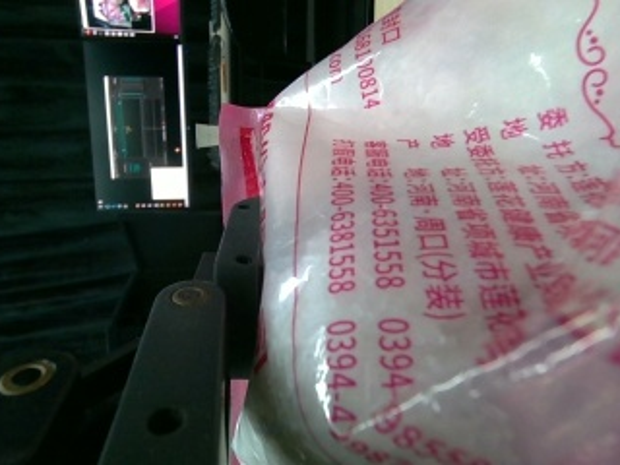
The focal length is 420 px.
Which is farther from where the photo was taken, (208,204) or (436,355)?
(208,204)

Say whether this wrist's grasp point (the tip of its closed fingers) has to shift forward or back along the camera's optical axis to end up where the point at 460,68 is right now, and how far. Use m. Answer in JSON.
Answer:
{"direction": "forward", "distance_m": 0.026}

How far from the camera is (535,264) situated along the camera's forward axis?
8.6 cm

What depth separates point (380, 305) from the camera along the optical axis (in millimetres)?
78

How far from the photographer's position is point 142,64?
6.453 feet

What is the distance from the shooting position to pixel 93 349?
270.9 cm

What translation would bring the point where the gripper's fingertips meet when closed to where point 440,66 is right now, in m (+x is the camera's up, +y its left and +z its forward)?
(0.057, -0.039, 0.029)

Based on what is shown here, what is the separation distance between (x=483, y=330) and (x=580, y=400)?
0.018 meters

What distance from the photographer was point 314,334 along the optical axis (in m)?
0.077

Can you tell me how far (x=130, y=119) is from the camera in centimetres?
200.6

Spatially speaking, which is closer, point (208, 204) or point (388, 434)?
point (388, 434)

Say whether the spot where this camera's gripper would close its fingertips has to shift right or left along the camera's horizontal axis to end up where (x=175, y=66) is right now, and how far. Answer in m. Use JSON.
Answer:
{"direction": "left", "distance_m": 0.653}

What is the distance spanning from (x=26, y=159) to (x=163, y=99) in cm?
112.2

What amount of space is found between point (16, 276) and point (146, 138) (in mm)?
1407

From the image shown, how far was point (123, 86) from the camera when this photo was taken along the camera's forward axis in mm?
1973

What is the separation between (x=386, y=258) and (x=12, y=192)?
303.1cm

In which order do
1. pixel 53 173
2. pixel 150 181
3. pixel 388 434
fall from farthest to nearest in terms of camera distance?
pixel 53 173 > pixel 150 181 > pixel 388 434

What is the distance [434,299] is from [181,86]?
2157 mm

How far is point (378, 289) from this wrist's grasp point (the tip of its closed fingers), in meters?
0.034

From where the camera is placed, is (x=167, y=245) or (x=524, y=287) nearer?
(x=524, y=287)

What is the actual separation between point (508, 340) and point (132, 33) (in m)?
2.274

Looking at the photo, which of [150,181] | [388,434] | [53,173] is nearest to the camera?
[388,434]

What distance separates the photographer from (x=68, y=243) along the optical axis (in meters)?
2.577

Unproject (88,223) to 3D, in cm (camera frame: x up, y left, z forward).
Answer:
(5.5, 139.5, 257.1)

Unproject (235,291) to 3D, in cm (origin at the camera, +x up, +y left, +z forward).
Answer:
(-1.3, 1.6, 9.0)

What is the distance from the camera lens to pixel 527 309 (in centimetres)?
7.9

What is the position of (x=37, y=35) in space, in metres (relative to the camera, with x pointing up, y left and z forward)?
(1.133, 1.567, 2.331)
